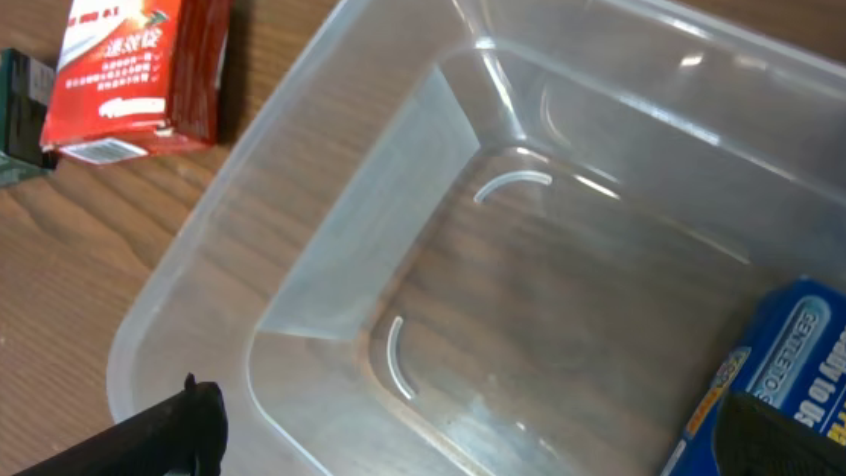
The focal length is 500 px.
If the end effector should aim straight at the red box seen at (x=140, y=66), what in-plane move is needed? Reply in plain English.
Move the gripper 135 millimeters to the left and 55 millimeters up.

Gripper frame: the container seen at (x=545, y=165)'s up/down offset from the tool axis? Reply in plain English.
Roughly 20 millimeters up.

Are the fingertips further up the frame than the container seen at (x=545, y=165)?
No.

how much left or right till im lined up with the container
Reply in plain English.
About 29 millimeters to the right.

